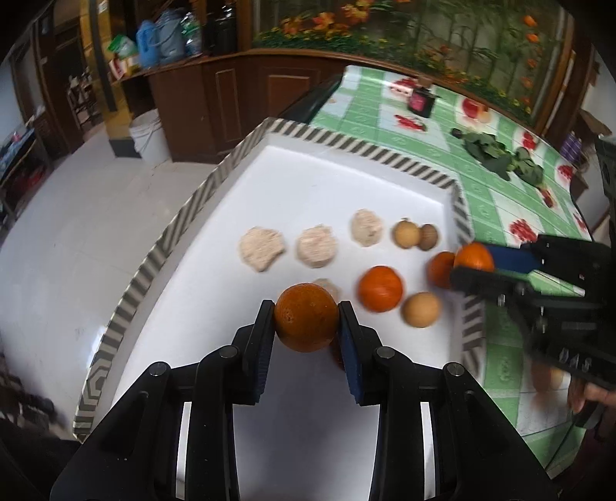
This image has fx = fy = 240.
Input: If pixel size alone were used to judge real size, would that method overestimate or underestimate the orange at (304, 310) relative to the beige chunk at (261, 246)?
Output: overestimate
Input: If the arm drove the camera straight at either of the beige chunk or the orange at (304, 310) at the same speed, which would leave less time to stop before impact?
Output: the orange
